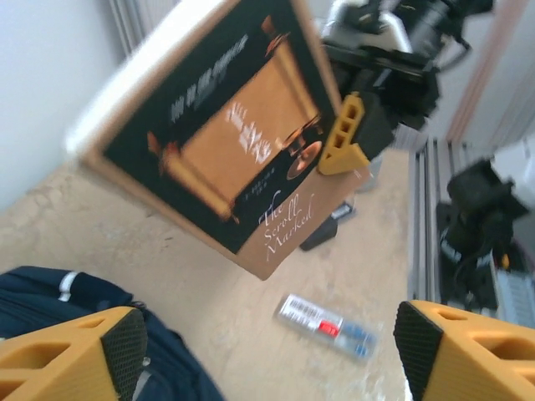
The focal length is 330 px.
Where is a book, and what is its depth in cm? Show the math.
Position in the image: (209, 127)
Opposite edges: (161, 212), (318, 39)
Span in the image = √((318 - 161)² + (212 - 39)²) = 234 px
Physical span ≈ 13.6 cm
Distance from the camera = focal length × physical span / span in the image = 330 × 13.6 / 234 = 19.2 cm
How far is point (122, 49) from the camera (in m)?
0.841
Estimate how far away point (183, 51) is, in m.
0.149
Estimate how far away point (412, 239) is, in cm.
52.7
